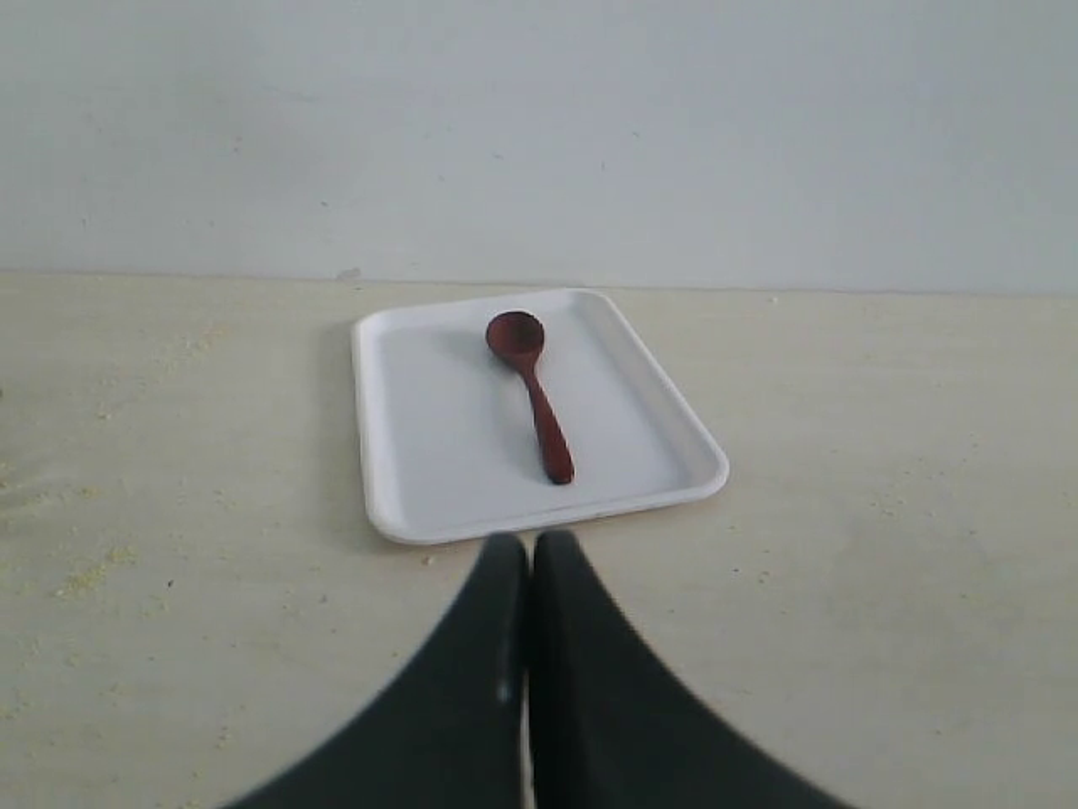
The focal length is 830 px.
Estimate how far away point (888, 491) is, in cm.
44.9
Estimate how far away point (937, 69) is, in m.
0.566
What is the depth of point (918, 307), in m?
0.643
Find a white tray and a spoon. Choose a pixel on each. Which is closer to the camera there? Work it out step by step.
White tray: at (447, 433), depth: about 49.9 cm
Spoon: at (514, 336), depth: about 57.5 cm
Comparison: 49.9 < 57.5
Closer to the camera: white tray
